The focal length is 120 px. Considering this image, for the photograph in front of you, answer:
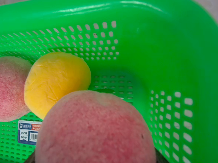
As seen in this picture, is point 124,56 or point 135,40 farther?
point 124,56

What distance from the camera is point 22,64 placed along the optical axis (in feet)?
0.48

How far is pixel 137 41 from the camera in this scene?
0.12m

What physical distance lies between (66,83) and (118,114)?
0.07 metres

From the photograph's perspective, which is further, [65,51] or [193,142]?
[65,51]

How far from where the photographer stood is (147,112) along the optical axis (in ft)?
0.53

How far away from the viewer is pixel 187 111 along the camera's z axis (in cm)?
10.2

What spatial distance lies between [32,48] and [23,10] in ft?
0.17

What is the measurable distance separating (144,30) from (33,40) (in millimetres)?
108

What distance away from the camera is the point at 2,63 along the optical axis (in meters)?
0.13

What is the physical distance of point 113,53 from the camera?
0.14m

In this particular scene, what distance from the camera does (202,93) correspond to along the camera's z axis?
9.0 centimetres

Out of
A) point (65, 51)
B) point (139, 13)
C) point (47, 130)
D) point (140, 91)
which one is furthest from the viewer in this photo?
point (140, 91)

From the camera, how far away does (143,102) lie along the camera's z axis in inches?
6.51

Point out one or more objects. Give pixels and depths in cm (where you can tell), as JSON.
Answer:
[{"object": "held pink peach", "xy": [94, 143]}, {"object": "label", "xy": [27, 132], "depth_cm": 18.7}]

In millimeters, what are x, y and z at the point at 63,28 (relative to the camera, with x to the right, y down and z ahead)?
(-40, -44, 107)

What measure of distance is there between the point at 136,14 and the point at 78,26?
47 mm

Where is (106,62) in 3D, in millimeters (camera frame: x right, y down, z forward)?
(-4, -22, 159)
